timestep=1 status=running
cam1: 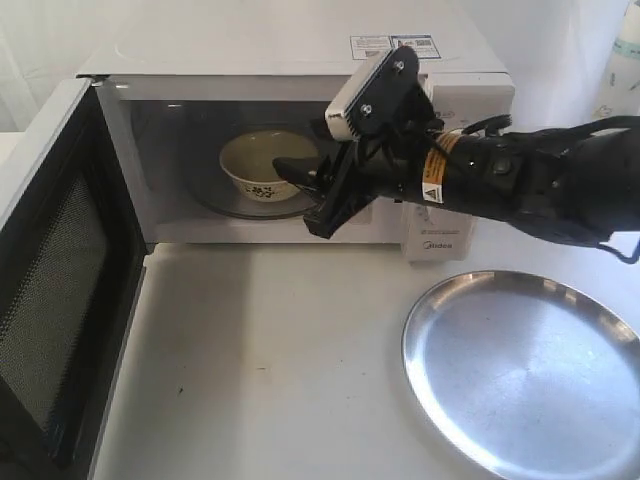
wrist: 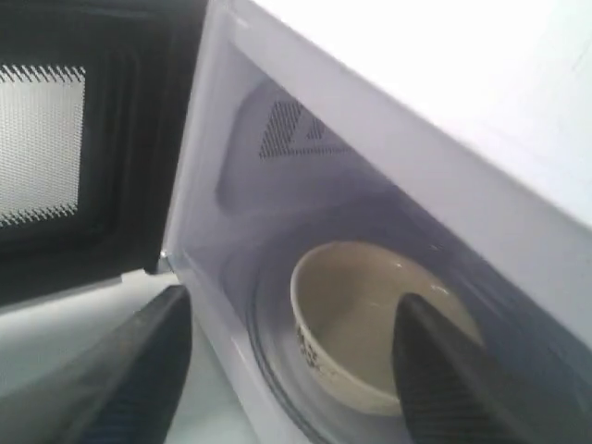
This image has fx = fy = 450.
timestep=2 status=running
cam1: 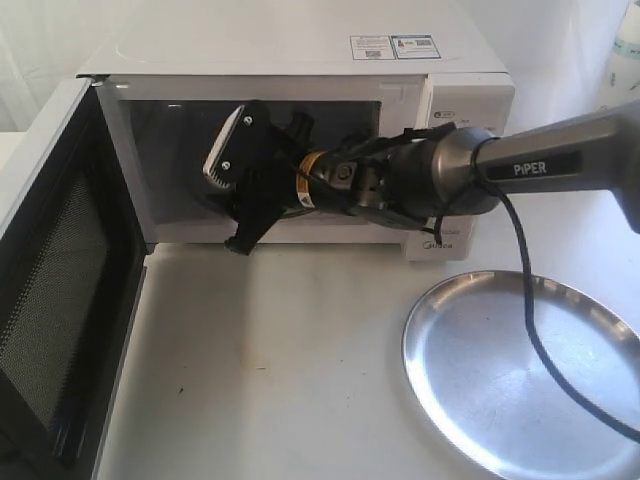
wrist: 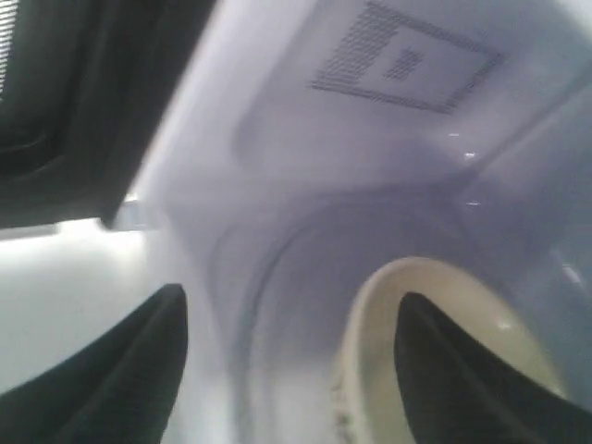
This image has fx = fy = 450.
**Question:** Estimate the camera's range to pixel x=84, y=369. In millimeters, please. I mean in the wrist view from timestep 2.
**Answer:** The camera sees pixel x=84, y=369 at a depth of 76 mm.

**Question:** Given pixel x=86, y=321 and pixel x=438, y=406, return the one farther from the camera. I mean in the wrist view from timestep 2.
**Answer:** Between pixel x=86, y=321 and pixel x=438, y=406, the one lying at greater depth is pixel x=86, y=321.

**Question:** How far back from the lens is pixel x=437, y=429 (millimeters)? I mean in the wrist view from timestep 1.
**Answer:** From the lens, pixel x=437, y=429 is about 91 mm away.

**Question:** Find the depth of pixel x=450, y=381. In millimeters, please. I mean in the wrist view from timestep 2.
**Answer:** Looking through the camera, pixel x=450, y=381 is about 86 mm away.

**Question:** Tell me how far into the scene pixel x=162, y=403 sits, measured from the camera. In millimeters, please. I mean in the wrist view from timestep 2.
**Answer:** The photo places pixel x=162, y=403 at a depth of 101 mm.

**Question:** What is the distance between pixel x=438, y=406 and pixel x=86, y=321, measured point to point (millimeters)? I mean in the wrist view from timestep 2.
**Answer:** Pixel x=438, y=406 and pixel x=86, y=321 are 188 mm apart.

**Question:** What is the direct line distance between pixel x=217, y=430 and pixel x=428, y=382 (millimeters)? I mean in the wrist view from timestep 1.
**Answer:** The real-world distance between pixel x=217, y=430 and pixel x=428, y=382 is approximately 233 mm.

